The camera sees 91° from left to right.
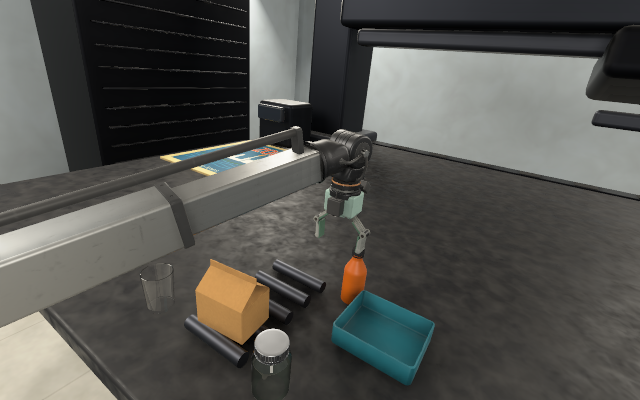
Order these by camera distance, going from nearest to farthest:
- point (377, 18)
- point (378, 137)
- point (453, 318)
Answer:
1. point (453, 318)
2. point (377, 18)
3. point (378, 137)

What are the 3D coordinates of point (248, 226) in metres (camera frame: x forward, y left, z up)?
(1.136, 0.256, -0.095)

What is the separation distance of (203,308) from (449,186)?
149.4cm

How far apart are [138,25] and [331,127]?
161.3 cm

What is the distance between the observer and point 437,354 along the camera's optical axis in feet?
2.24

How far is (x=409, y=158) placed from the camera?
226.7 cm

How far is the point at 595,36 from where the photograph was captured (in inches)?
57.72

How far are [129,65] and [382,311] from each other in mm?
2586

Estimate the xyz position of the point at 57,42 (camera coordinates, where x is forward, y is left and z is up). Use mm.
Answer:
(2270, 1878, 1127)

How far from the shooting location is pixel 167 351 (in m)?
0.63

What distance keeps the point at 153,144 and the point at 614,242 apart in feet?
9.94

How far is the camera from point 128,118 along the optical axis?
247.2cm

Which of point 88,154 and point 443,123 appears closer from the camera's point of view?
point 88,154

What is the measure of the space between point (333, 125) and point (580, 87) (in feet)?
9.14

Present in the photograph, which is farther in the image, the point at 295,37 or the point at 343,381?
the point at 295,37

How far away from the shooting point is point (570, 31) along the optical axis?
149.1 centimetres

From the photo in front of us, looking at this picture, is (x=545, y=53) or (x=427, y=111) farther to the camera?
(x=427, y=111)

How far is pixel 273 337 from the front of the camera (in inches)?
21.53

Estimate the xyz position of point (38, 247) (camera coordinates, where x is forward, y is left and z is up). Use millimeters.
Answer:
(347, 307, -52)

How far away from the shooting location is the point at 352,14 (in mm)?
1971

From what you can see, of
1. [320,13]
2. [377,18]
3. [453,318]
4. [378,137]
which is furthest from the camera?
[378,137]

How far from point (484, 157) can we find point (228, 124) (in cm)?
306.7

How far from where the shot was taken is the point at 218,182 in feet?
1.58
